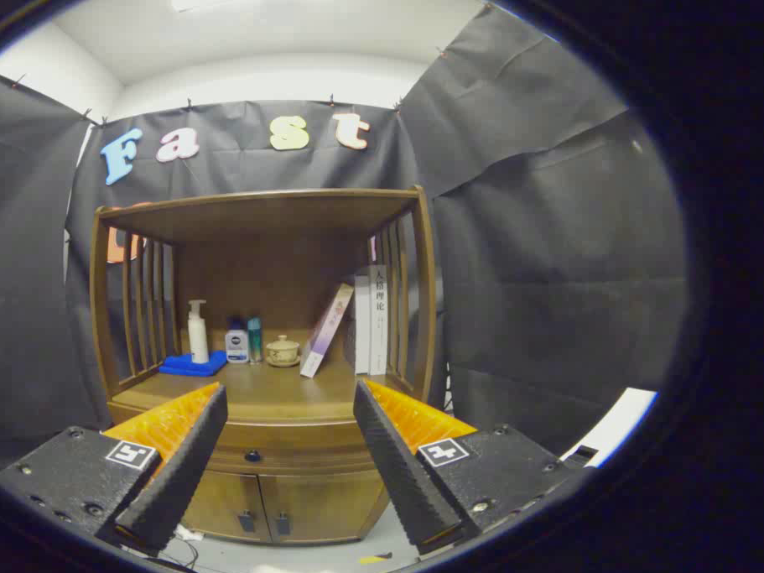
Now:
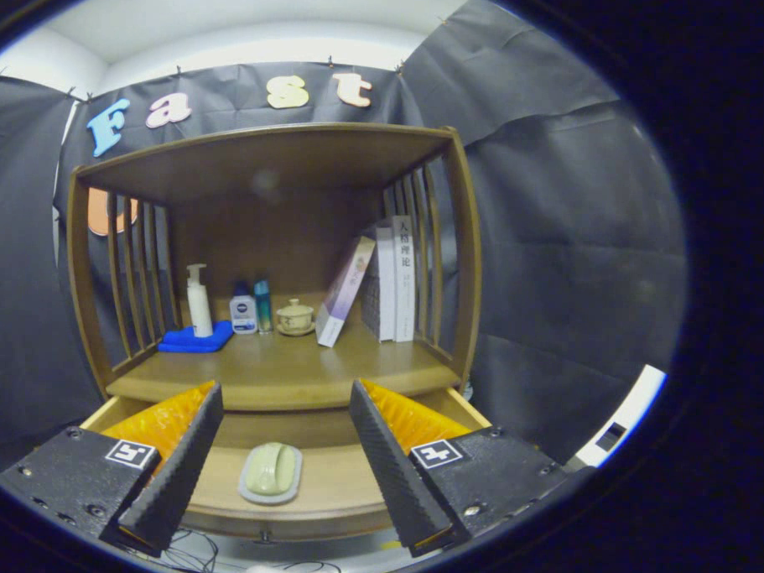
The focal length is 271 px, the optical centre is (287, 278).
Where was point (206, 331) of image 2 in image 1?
[203, 358]
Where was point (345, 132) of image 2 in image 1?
[326, 197]
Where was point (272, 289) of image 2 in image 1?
[263, 325]
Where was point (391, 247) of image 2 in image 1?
[367, 293]
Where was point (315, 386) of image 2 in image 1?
[299, 408]
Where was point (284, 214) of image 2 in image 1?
[277, 258]
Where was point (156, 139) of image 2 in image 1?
[165, 174]
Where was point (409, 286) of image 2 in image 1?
[383, 328]
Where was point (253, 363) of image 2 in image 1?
[244, 388]
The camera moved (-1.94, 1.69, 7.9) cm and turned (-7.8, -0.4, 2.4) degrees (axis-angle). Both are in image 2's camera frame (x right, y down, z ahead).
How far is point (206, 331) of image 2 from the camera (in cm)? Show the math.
Match in image 1: (203, 358)
Lens distortion: too large to triangulate
Estimated depth ≈ 56.9 cm
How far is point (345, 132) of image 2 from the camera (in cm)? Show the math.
Match in image 1: (326, 197)
Lens distortion: too large to triangulate
Estimated depth ≈ 28.0 cm
